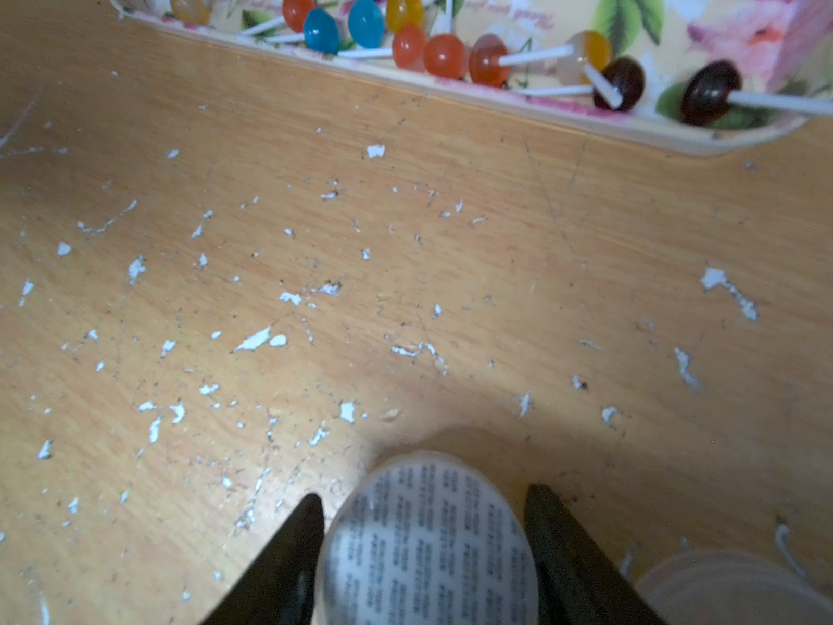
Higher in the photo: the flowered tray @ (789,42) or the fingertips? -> In the photo, the flowered tray @ (789,42) appears higher than the fingertips.
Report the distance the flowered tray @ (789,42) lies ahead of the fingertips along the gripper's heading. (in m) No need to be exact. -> The flowered tray @ (789,42) lies ahead of the gripper tips, along the gripper axis, by 0.06m.
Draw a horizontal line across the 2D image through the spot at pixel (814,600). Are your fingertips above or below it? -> In the 2D image, the fingertips are above the spot at pixel (814,600).
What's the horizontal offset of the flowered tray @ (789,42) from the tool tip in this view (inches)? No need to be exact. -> The sideways correction needed to align the end effector with the flowered tray @ (789,42) is 4in right.
